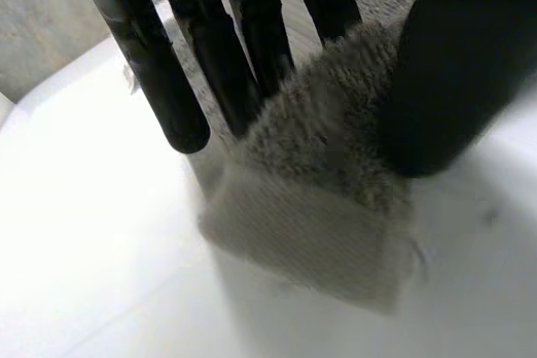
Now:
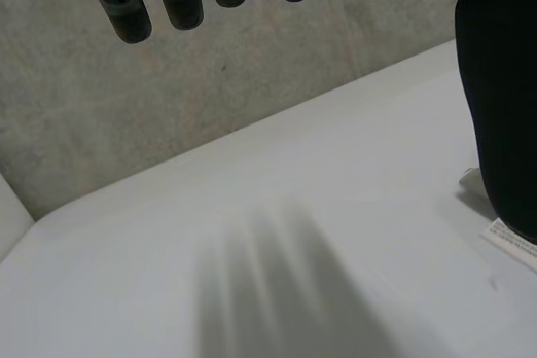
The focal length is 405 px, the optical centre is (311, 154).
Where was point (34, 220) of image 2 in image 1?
[15, 103]
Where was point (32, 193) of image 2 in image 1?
[1, 75]
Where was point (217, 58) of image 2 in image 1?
out of view
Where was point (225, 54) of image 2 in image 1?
out of view
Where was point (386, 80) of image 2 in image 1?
out of view
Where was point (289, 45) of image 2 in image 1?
out of view
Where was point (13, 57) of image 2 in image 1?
out of view
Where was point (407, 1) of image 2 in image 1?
out of view
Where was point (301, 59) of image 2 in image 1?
out of view
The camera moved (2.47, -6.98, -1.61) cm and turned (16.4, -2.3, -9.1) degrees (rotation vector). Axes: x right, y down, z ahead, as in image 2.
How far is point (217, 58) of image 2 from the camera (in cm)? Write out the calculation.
Same point in image 1: out of view, so can't triangulate
Depth ≈ 62.8 cm
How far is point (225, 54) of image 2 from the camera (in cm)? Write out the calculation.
Same point in image 1: out of view, so can't triangulate
Depth ≈ 63.0 cm
